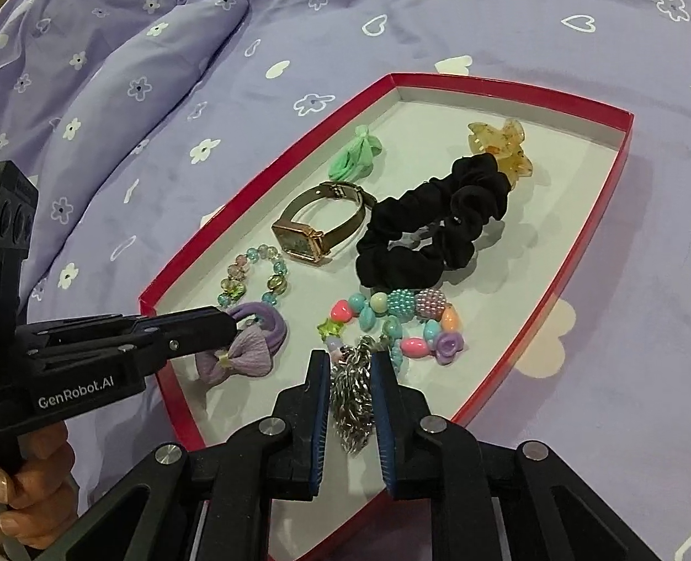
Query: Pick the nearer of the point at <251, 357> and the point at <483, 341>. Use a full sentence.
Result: Depth-wise, of the point at <251, 357> and the point at <483, 341>, the nearer is the point at <483, 341>.
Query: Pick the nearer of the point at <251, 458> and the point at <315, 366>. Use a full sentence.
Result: Depth-wise, of the point at <251, 458> and the point at <315, 366>, the nearer is the point at <251, 458>.
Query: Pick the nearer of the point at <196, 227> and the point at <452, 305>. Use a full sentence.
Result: Depth-wise, of the point at <196, 227> and the point at <452, 305>, the nearer is the point at <452, 305>.
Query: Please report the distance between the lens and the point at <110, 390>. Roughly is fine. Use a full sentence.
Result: The depth at the point at <110, 390> is 100 mm.
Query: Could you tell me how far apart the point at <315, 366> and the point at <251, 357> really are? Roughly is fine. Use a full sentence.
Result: The distance separating the point at <315, 366> and the point at <251, 357> is roughly 66 mm.
